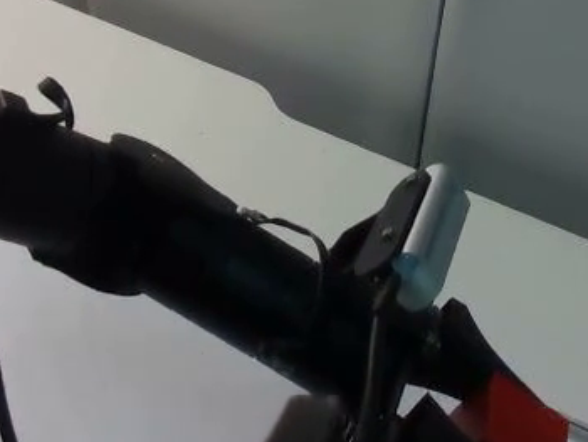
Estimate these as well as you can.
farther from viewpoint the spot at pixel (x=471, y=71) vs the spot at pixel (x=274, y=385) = the spot at pixel (x=471, y=71)
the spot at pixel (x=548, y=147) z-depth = 85 centimeters
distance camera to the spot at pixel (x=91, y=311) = 71 centimeters
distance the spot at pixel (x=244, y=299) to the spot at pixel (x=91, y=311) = 27 centimeters
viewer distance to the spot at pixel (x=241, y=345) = 47 centimeters
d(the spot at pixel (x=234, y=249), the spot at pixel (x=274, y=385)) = 23 centimeters
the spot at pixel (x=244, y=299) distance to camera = 46 centimeters
